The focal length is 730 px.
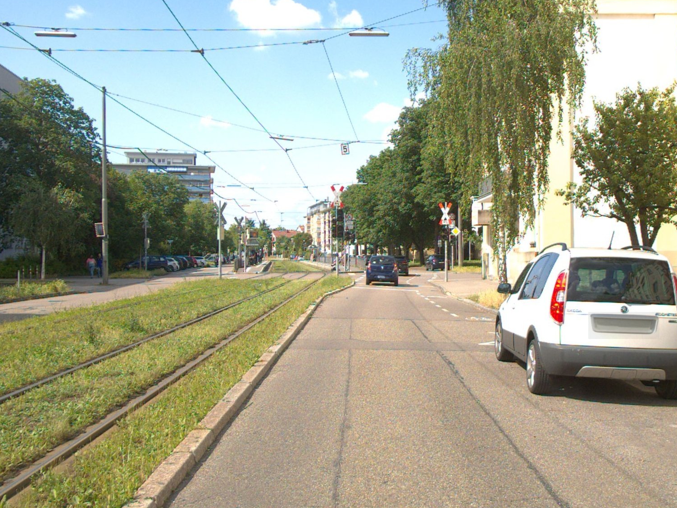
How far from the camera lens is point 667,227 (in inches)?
1195

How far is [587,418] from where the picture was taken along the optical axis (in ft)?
22.8

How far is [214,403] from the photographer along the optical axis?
284 inches

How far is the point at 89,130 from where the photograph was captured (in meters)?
56.1

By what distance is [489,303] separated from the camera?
22.2 m

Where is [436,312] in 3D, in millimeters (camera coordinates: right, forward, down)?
(2723, 20195, 1545)

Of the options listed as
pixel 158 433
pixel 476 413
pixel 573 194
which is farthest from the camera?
pixel 573 194

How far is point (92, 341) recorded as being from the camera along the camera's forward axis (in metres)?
12.1

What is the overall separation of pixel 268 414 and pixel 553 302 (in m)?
3.25

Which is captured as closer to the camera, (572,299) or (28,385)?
(572,299)

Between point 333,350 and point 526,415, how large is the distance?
5217 mm

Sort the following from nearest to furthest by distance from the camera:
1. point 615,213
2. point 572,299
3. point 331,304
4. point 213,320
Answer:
point 572,299, point 213,320, point 331,304, point 615,213

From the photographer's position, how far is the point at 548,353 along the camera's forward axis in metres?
7.71

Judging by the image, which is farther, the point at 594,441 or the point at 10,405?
the point at 10,405

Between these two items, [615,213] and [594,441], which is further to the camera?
[615,213]

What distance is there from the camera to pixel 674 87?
24.5 meters

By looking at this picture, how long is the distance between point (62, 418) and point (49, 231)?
122 feet

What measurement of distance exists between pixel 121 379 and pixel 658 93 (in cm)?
2206

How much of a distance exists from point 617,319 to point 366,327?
8128 millimetres

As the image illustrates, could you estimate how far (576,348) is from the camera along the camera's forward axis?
7.59 m

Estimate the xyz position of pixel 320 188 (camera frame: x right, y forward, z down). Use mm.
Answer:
(-1042, 42249, -3643)

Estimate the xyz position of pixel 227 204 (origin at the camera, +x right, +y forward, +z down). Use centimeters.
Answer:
(-647, 4297, -277)

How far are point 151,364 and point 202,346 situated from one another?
2.16 metres
